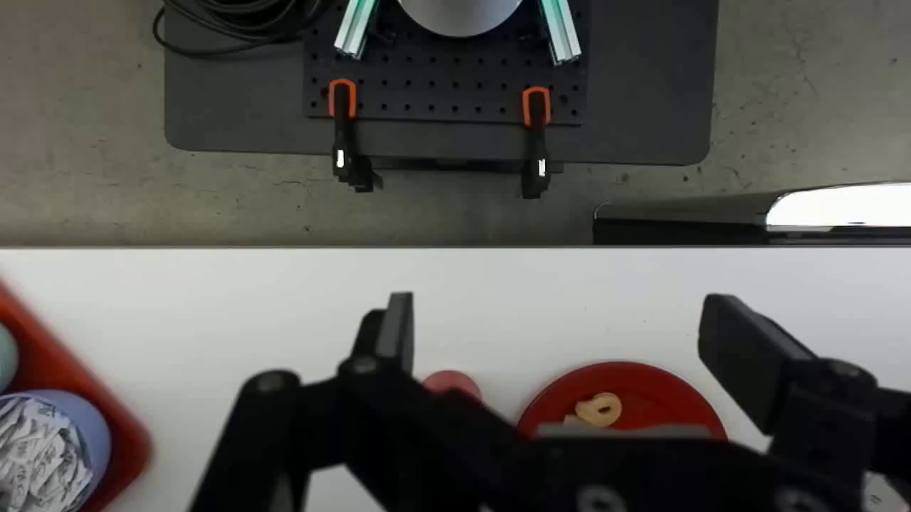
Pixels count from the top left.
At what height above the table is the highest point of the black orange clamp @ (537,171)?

It reaches 2.7 centimeters.

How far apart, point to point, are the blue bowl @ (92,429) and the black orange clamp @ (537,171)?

Roughly 57.1 centimeters.

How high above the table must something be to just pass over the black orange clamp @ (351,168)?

Its top is 4.1 centimeters up.

